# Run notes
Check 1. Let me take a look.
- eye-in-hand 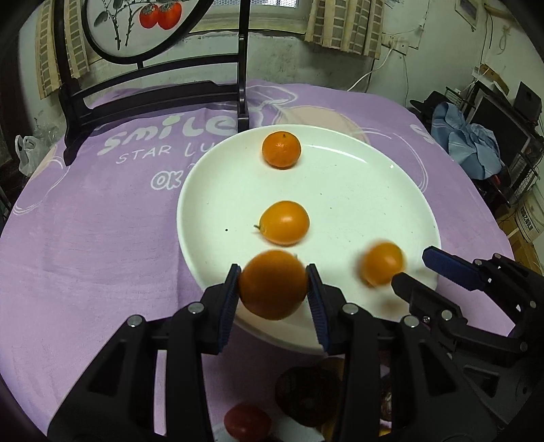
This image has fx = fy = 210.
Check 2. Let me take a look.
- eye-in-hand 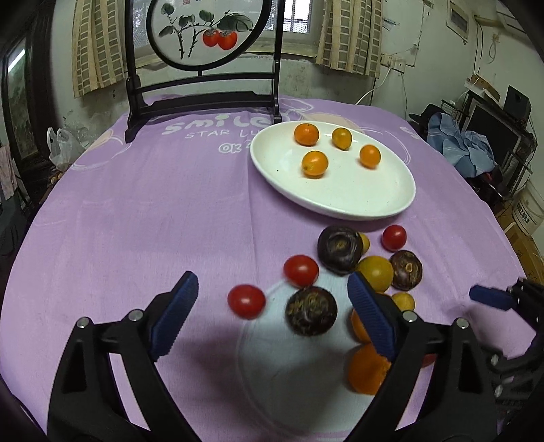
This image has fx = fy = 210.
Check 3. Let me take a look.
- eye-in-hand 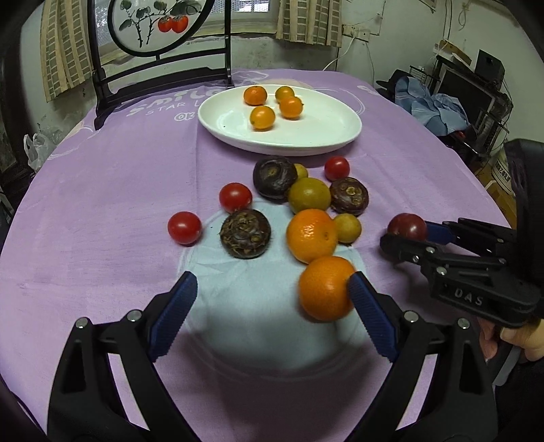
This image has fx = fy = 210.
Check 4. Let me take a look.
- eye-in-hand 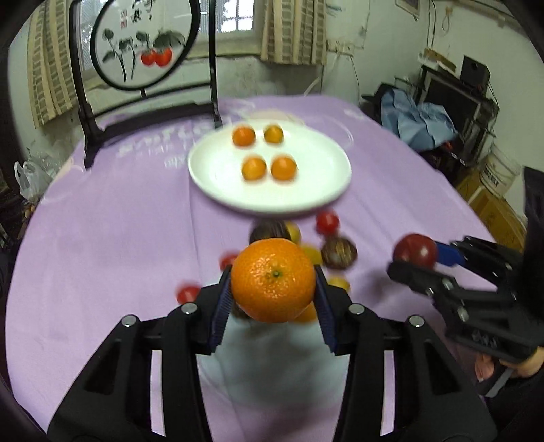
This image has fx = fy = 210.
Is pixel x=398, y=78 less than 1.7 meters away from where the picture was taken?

Yes

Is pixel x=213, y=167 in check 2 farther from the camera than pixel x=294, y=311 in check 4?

Yes

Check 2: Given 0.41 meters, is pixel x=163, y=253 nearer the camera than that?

Yes

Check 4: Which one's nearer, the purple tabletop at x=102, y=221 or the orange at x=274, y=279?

orange

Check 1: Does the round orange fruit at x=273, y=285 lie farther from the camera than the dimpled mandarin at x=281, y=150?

No

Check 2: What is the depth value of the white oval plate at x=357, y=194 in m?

0.270

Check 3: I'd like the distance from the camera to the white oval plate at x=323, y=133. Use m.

0.298

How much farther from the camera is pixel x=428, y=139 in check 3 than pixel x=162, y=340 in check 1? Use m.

0.280

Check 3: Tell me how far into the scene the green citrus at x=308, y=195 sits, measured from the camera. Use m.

0.175

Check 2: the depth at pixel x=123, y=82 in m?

0.733

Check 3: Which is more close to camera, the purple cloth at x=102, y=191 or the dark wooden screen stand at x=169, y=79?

purple cloth

